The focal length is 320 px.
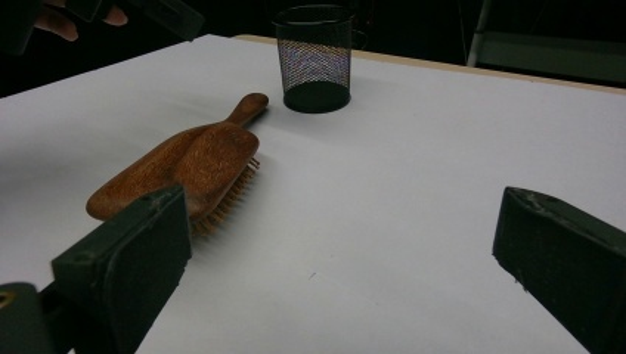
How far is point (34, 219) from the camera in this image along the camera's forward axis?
24.9 cm

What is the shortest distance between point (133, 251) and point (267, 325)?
13.0cm

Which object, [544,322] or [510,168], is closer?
[544,322]

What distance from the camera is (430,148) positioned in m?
0.30

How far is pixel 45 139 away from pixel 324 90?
310mm

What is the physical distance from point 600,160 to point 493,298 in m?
0.19

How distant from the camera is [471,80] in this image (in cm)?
42.1

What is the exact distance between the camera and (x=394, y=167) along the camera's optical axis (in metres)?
0.28

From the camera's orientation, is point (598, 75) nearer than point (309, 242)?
No

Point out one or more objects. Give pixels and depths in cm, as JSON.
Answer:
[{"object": "hairbrush", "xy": [192, 167], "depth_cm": 21.0}]

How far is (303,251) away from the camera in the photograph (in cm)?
21.3

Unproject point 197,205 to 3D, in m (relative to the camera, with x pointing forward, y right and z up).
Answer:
(0.190, -0.068, -0.017)

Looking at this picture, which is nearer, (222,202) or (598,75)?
(222,202)

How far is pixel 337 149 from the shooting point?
306mm

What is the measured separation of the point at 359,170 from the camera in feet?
0.92

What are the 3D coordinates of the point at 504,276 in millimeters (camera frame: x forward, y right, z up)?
(190, 114, -60)

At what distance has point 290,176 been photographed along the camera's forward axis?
0.28m

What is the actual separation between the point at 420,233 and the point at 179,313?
159 mm
